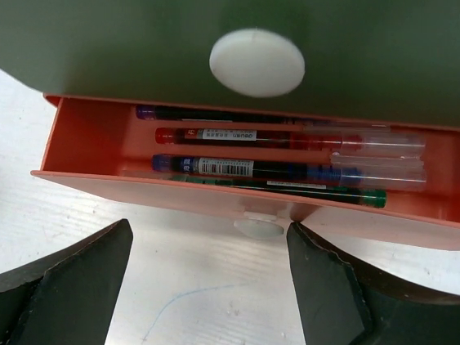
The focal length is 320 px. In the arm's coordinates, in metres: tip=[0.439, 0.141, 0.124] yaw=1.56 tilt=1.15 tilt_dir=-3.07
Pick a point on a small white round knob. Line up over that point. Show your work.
Small white round knob: at (258, 63)
Spot straight below the gripper: (238, 249)
Gap right in the picture: about 0.030 m
Gap up in the picture: about 0.022 m
Picture right, in the arm's axes = (cos(yaw), sin(yaw)) = (cos(1.56), sin(1.56)) = (0.011, 1.000)
Picture up, in the arm's axes = (-sin(yaw), cos(yaw)) = (-1.000, 0.011)
Move = gap right * picture right + gap up * picture up = 0.030 * (0.011, 1.000) + 0.022 * (-1.000, 0.011) = (-0.022, 0.030) m
Target = tip + move = (0.439, 0.141) + (-0.022, 0.030) = (0.417, 0.171) m
Distance to move = sqrt((-0.022)^2 + 0.030^2) = 0.037 m
Lined up to begin with (within 0.02 m)? 0.037 >= 0.02, so no
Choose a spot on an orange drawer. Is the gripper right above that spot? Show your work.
Orange drawer: at (99, 140)
Spot straight below the gripper: (238, 249)
Gap right in the picture: about -0.058 m
Gap up in the picture: about 0.047 m
Picture right, in the arm's axes = (cos(yaw), sin(yaw)) = (cos(1.56), sin(1.56)) = (0.011, 1.000)
Picture up, in the arm's axes = (-sin(yaw), cos(yaw)) = (-1.000, 0.011)
Move = gap right * picture right + gap up * picture up = -0.058 * (0.011, 1.000) + 0.047 * (-1.000, 0.011) = (-0.048, -0.057) m
Target = tip + move = (0.439, 0.141) + (-0.048, -0.057) = (0.391, 0.084) m
Distance to move = sqrt((-0.048)^2 + (-0.057)^2) = 0.075 m
Lined up (within 0.02 m)? 0.075 >= 0.02, so no
